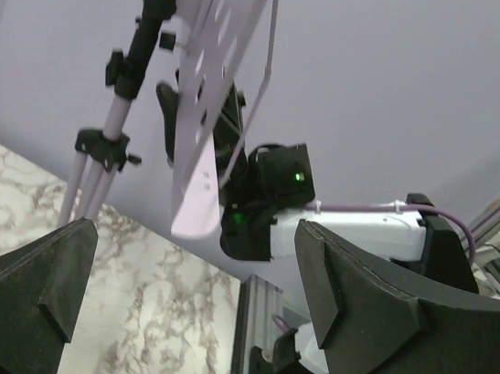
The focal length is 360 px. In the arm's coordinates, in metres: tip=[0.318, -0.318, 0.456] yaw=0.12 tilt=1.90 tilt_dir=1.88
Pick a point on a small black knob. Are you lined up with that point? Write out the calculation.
Small black knob: at (167, 40)
Spot straight below the gripper: below the image
Gap right in the image ~ -0.053 m
Gap up in the image ~ 0.246 m
Image right, in the arm's axes = (cos(yaw), sin(yaw)) = (cos(0.12), sin(0.12)) = (0.993, 0.120)
Image up, in the arm's axes = (-sin(yaw), cos(yaw)) = (-0.120, 0.993)
Move = gap right * image right + gap up * image up = -0.053 * (0.993, 0.120) + 0.246 * (-0.120, 0.993) = (-0.082, 0.238) m
Target = tip + move = (0.318, -0.318) + (-0.082, 0.238) = (0.236, -0.080) m
Length of the move = sqrt((-0.082)**2 + 0.238**2) = 0.252 m
Lined up (within 0.02 m)? 0.252 >= 0.02, so no
